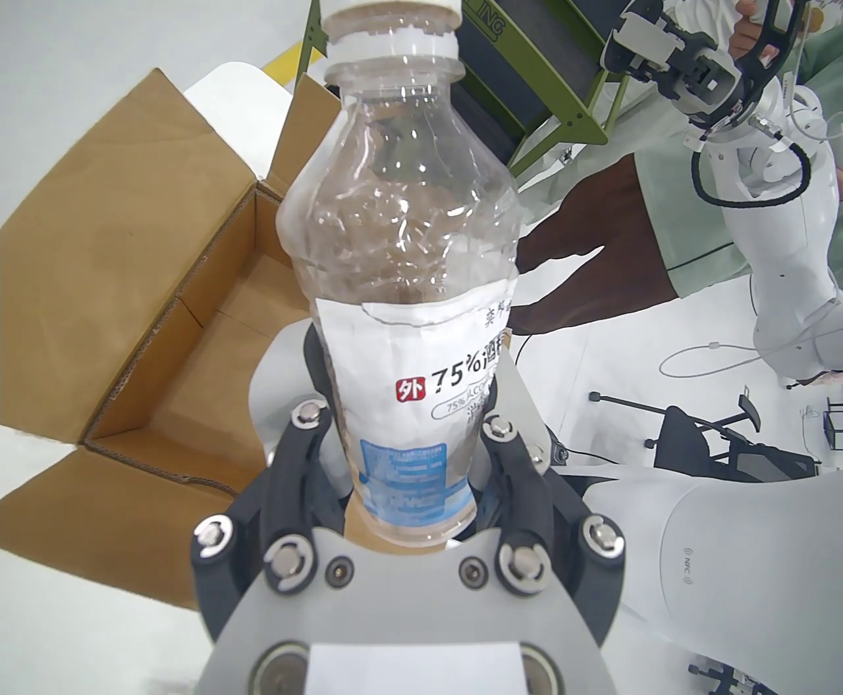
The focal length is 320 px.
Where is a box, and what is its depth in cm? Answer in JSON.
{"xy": [147, 281], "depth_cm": 26.3}
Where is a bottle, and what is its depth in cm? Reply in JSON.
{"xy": [399, 239], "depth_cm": 6.4}
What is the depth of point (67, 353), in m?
0.225
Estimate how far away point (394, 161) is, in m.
0.064
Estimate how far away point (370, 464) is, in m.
0.103
